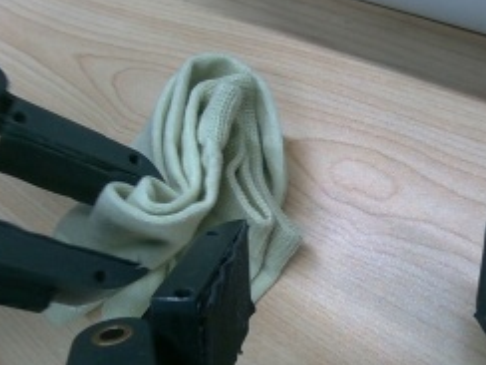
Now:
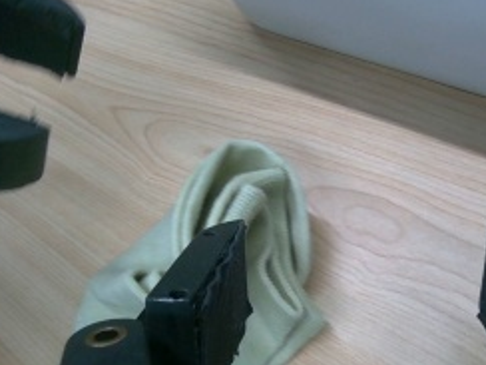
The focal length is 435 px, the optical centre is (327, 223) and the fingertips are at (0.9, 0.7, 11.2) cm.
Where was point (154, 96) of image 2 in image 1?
[123, 43]
